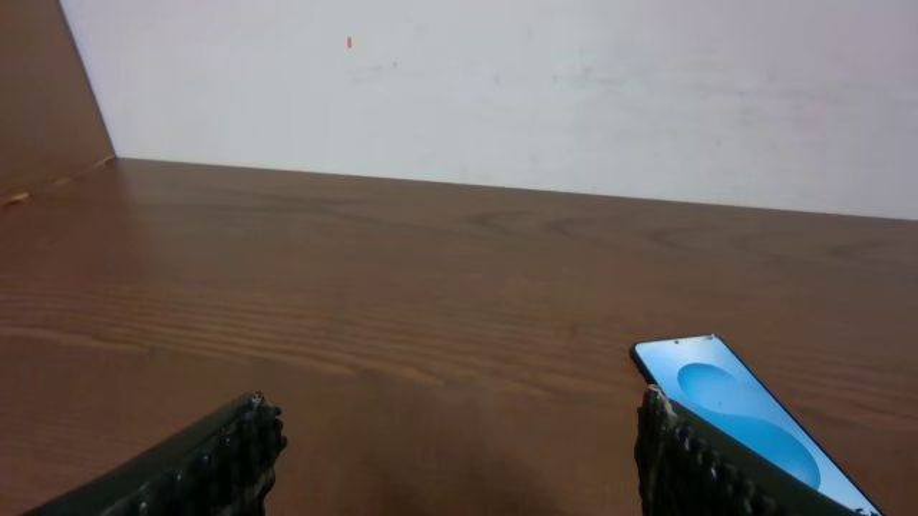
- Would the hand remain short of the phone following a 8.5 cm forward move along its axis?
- yes
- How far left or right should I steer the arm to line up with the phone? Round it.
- 16 cm to the right
